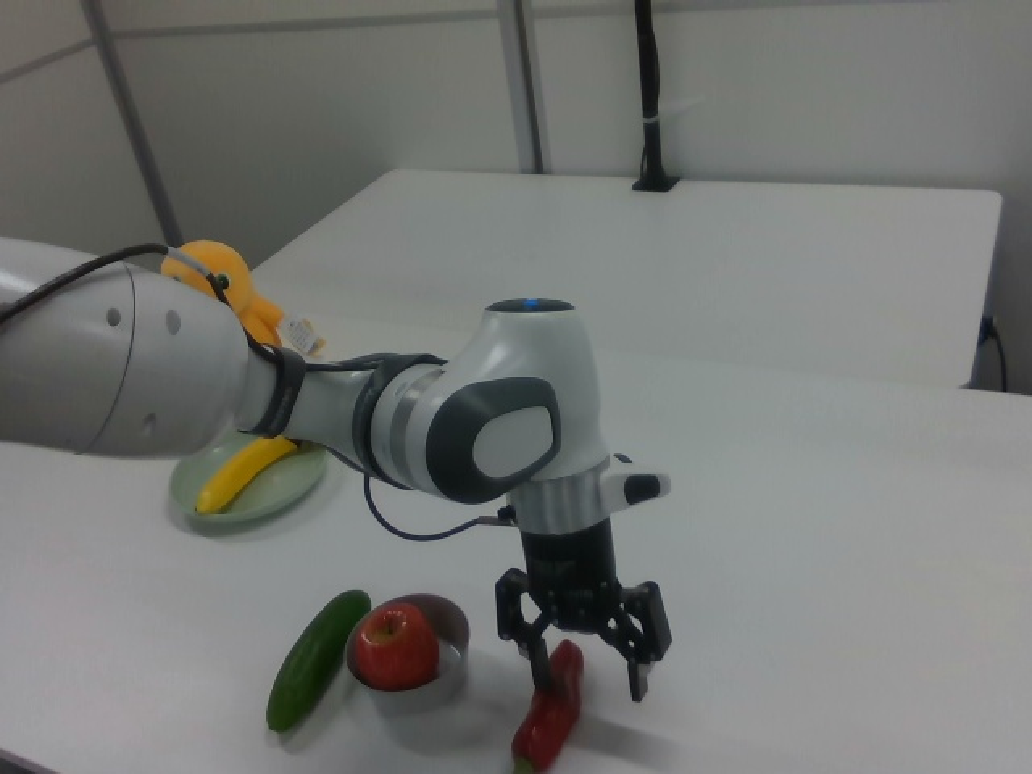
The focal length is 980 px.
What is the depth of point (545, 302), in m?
0.725
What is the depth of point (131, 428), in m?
0.516
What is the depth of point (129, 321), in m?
0.509
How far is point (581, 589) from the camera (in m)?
0.777
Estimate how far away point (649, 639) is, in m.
0.786
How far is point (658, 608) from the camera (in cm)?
79.4
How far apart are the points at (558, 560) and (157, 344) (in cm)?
37.5
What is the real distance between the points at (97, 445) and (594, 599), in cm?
42.4
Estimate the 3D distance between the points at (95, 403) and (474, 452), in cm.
25.0
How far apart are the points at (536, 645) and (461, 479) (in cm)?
25.0
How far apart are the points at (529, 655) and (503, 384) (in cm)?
28.8
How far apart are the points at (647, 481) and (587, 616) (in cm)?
12.3
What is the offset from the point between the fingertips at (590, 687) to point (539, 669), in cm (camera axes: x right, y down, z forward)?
-4.4, -1.3, 0.9
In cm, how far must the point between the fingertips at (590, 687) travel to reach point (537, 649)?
5.6
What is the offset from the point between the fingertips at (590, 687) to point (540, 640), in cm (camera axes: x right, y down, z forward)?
-4.3, -3.7, 1.4
